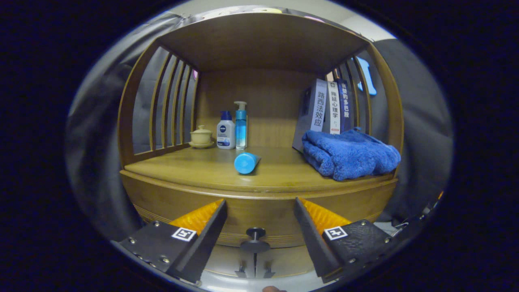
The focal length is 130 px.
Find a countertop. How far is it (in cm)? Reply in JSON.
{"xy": [194, 170], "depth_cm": 20.0}
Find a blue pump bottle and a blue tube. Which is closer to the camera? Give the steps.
Blue pump bottle: pixel (240, 126), depth ~ 43.0 cm
Blue tube: pixel (246, 162), depth ~ 19.6 cm
Compare the depths: 19.6 < 43.0
Closer to the camera: blue tube
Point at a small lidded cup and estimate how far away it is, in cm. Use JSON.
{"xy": [201, 136], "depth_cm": 40.3}
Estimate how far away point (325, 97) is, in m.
0.319
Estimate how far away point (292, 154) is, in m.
0.370
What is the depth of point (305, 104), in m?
0.413
